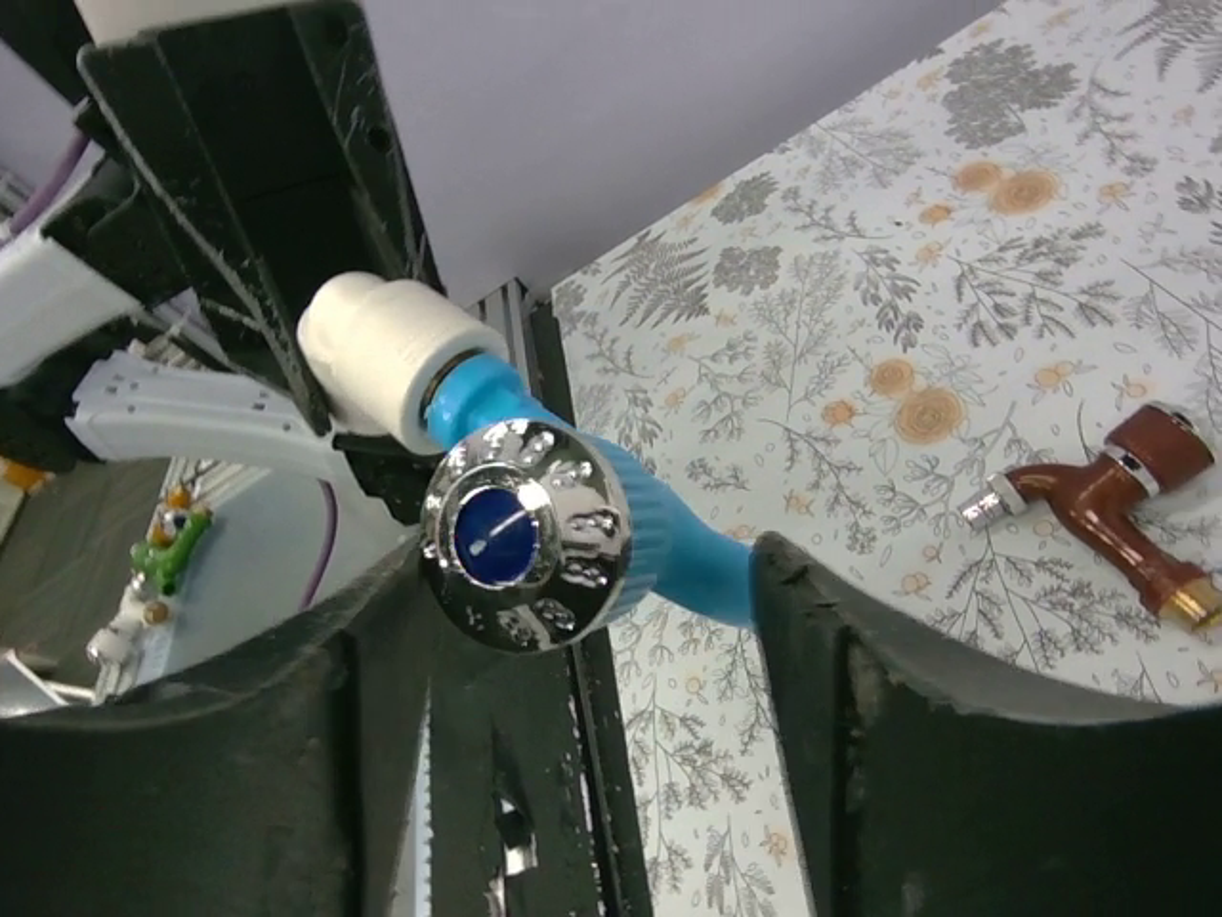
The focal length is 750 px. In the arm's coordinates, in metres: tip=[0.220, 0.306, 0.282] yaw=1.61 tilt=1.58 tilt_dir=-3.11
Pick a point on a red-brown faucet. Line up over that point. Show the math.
Red-brown faucet: pixel (1156, 449)
Where the gripper would land: (907, 837)
Error right in the image: about 0.154 m
Error up in the image: about 0.131 m
Image right, in the arm's axes = (cos(yaw), sin(yaw)) = (cos(1.61), sin(1.61)) = (-0.039, 0.999)
Image up, in the arm's axes = (-sin(yaw), cos(yaw)) = (-0.999, -0.039)
Move = error right * image right + error up * image up = 0.154 * (-0.039, 0.999) + 0.131 * (-0.999, -0.039) = (-0.137, 0.149) m
New position = tip + move = (0.220, 0.306) + (-0.137, 0.149) = (0.083, 0.455) m
Length of the move = sqrt((-0.137)^2 + 0.149^2) = 0.202 m
Lined up before moving (within 0.02 m)? 0.202 >= 0.02, so no
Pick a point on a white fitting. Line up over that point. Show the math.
White fitting: pixel (375, 335)
Where the gripper would land: (907, 837)
Error right in the image: about -0.046 m
Error up in the image: about 0.062 m
Image right, in the arm's axes = (cos(yaw), sin(yaw)) = (cos(1.61), sin(1.61)) = (-0.039, 0.999)
Image up, in the arm's axes = (-sin(yaw), cos(yaw)) = (-0.999, -0.039)
Move = error right * image right + error up * image up = -0.046 * (-0.039, 0.999) + 0.062 * (-0.999, -0.039) = (-0.060, -0.048) m
New position = tip + move = (0.220, 0.306) + (-0.060, -0.048) = (0.160, 0.258) m
Length of the move = sqrt((-0.060)^2 + (-0.048)^2) = 0.077 m
Lined up before moving (within 0.02 m)? 0.077 >= 0.02, so no
